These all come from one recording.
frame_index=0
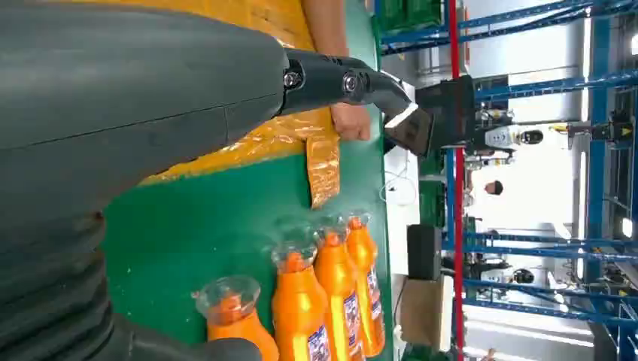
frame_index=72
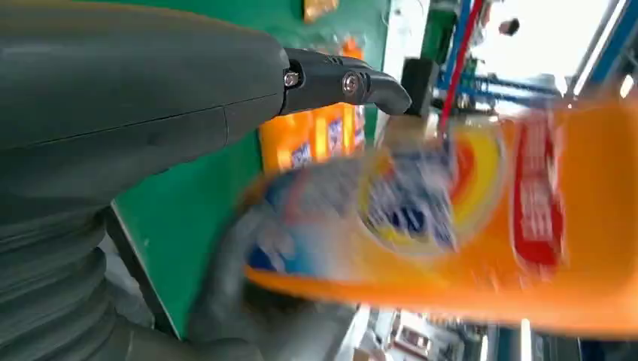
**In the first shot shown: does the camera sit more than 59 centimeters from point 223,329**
No

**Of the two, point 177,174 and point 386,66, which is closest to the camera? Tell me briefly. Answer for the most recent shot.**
Point 177,174 is the nearer one.

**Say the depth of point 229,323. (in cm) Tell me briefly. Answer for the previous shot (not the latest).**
31.4 centimeters, roughly.

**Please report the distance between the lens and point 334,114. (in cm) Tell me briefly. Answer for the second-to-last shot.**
58.3 centimeters, roughly.

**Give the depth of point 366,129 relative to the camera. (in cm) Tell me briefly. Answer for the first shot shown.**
The camera is 61.8 centimeters from point 366,129.

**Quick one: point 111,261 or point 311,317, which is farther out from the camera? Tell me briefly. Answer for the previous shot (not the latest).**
I'd go with point 311,317.

